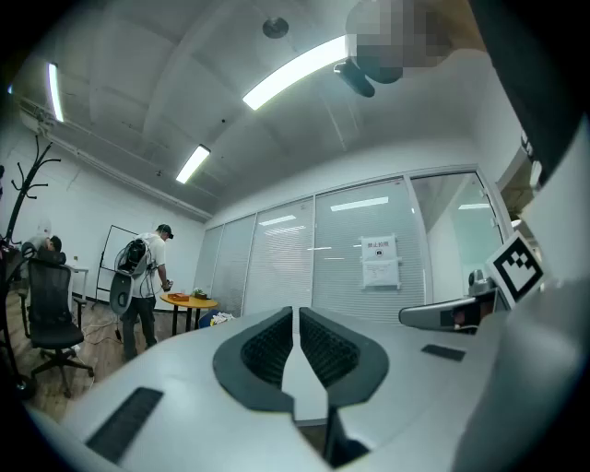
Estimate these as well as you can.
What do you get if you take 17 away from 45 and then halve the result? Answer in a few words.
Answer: You get 14
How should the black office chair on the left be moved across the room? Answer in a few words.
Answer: Roll it by its backrest
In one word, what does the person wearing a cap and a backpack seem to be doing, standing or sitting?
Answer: Standing
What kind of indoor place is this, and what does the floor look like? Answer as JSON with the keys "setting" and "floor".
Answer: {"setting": "office", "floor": "wood-look"}
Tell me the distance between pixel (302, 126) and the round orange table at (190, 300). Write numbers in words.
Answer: three hundred fifty-eight centimetres
